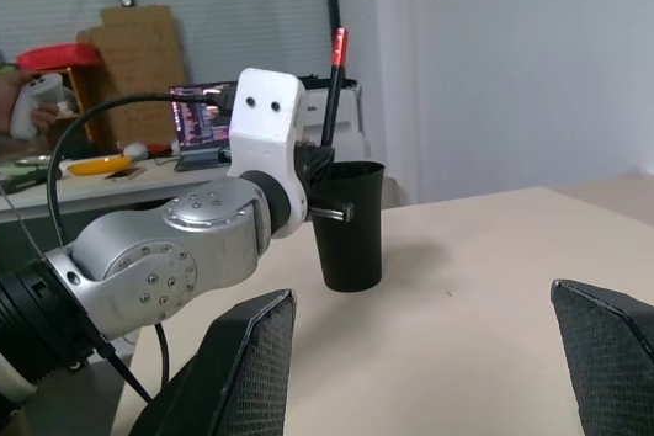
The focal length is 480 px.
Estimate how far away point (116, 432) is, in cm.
30.2
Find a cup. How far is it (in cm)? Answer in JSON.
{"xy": [349, 246], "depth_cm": 44.9}
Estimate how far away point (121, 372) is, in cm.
28.1
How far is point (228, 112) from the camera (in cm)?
33.6
